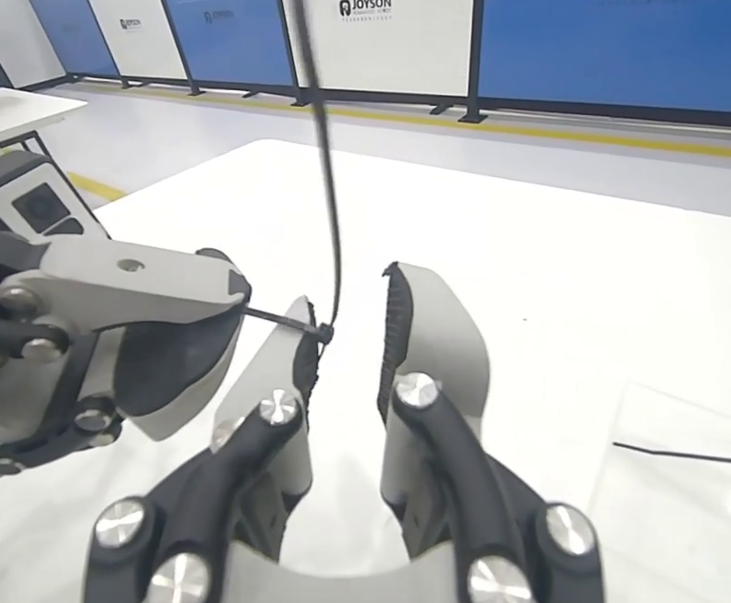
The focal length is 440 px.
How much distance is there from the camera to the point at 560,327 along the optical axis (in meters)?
0.307

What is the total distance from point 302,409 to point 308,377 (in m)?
0.022

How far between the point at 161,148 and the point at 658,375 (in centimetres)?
271.9

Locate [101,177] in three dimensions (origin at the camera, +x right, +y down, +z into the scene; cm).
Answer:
(-141.6, -67.2, 220.3)

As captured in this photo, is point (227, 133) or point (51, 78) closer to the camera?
point (227, 133)

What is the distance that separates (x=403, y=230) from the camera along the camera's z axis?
42.7cm

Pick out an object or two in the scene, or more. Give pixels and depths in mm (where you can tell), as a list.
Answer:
- black zip tie (332,209)
- white table (588,283): 338 mm

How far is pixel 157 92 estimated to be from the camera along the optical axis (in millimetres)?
3339

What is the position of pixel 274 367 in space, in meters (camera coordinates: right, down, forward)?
(-0.021, 0.016, 0.100)

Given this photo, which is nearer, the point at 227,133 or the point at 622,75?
the point at 622,75

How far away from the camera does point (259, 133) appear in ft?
7.910

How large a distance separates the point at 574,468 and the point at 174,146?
270.0 cm

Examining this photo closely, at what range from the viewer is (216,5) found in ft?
9.044

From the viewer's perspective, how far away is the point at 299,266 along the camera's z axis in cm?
40.0

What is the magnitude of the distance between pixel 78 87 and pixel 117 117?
1398mm

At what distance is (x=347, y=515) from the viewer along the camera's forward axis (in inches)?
8.57

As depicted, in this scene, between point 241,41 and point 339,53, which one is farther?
point 241,41

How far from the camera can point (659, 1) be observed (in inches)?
65.51
